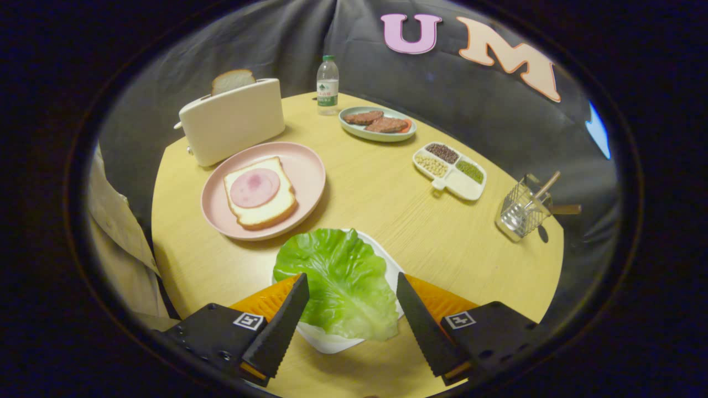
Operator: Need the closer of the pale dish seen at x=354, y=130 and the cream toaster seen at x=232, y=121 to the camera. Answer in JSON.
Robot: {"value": "cream toaster"}
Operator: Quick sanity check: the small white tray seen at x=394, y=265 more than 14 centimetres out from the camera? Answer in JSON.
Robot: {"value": true}
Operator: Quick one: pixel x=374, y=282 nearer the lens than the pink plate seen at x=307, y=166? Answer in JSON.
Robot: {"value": true}
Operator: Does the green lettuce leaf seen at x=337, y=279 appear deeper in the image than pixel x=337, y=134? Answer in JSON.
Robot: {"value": false}
